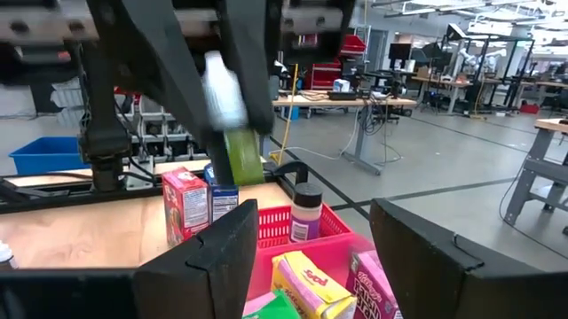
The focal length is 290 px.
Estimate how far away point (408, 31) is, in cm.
534.7
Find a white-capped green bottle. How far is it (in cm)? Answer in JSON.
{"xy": [232, 124], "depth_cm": 9.7}
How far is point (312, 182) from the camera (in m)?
2.732
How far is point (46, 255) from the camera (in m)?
0.423
